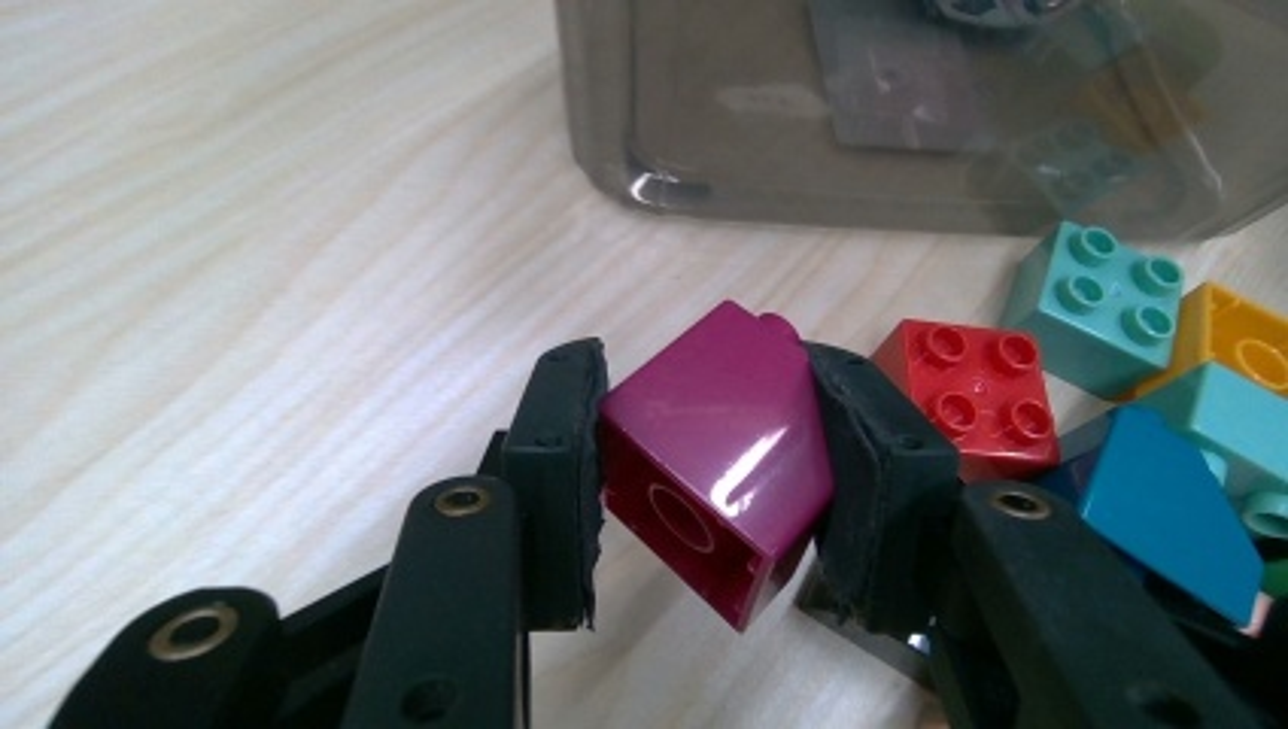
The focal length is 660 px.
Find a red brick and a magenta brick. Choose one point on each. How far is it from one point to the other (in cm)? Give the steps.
Red brick: pixel (961, 381), depth ≈ 14.4 cm
Magenta brick: pixel (715, 457), depth ≈ 8.9 cm
Difference in the image plane ≈ 6.0 cm
Depth difference = 14.4 − 8.9 = 5.5 cm
Straight-line distance = √(difference in the image plane² + depth difference²) = √(6.0² + 5.5²) = 8.1 cm
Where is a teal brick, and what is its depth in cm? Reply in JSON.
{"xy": [1098, 299], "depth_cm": 15.4}
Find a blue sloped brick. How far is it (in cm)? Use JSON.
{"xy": [1155, 490], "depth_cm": 12.3}
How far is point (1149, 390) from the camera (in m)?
0.151
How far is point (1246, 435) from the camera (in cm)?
13.0
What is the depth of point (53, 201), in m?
0.167
